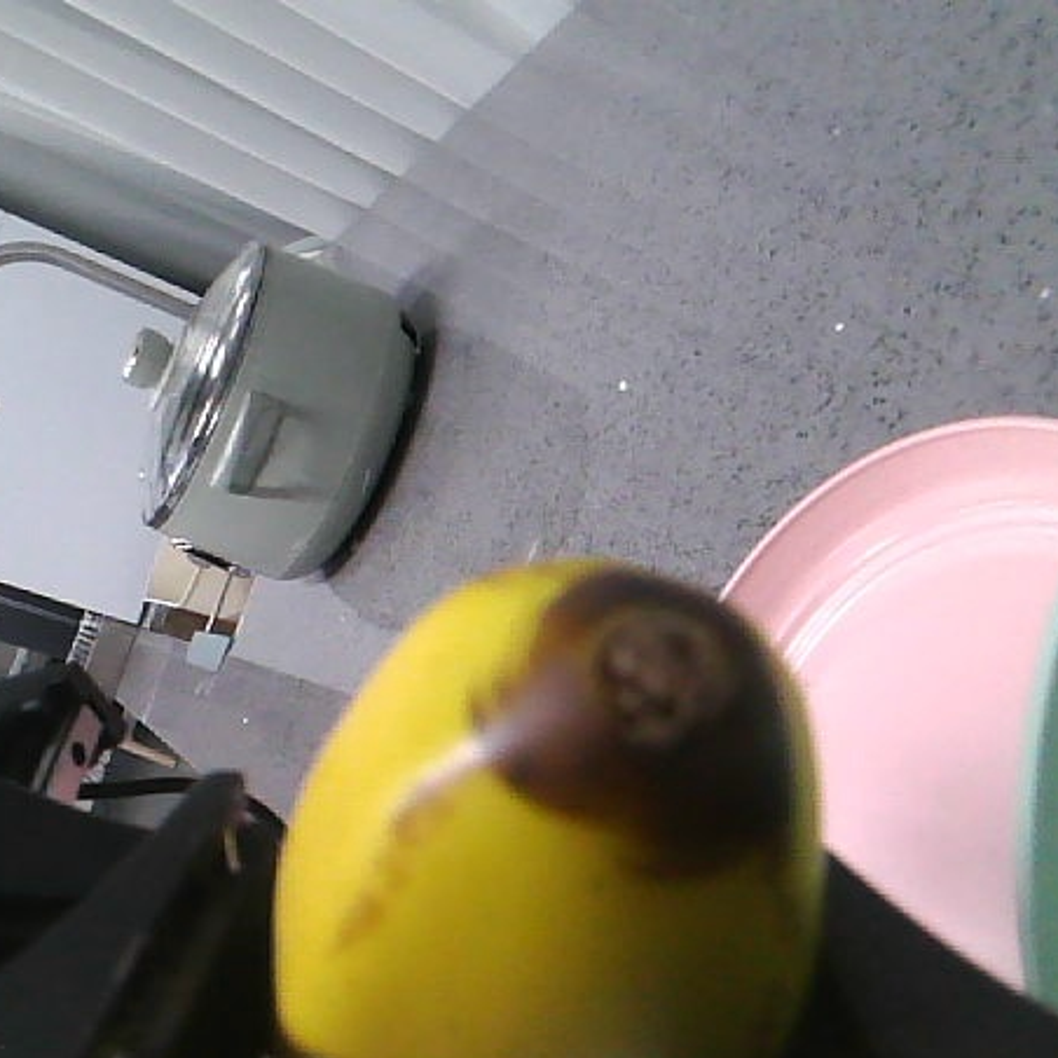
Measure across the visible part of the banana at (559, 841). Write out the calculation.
Physical span ≈ 3.5 cm
Edges: (286, 841), (818, 841)
Apparent span = 818 - 286 = 532 px
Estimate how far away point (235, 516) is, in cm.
83.2
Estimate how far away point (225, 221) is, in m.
1.377
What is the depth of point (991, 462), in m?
0.297
